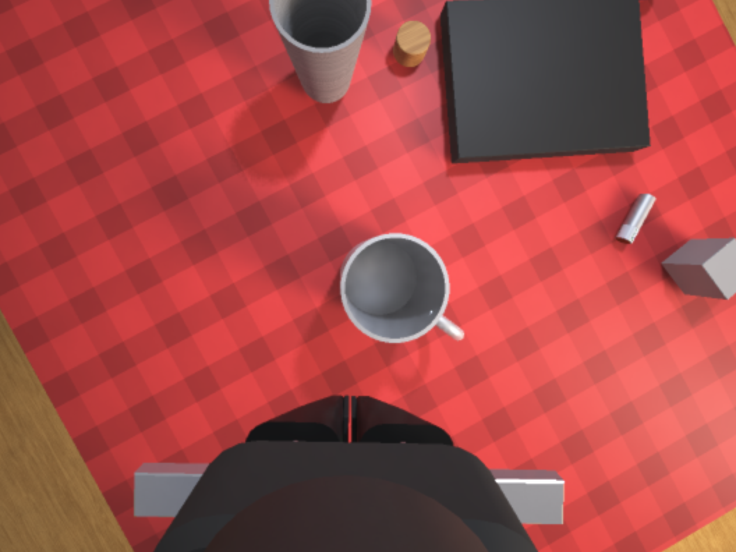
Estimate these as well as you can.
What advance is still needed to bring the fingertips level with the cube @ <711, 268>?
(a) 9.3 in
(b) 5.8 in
b
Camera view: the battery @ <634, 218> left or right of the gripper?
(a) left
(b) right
b
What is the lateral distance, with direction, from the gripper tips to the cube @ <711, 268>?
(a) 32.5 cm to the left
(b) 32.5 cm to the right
b
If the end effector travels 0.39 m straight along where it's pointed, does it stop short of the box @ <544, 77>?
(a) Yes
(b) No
b
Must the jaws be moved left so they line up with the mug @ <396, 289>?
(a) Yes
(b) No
b
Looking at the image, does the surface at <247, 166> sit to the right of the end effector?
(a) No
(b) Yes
a
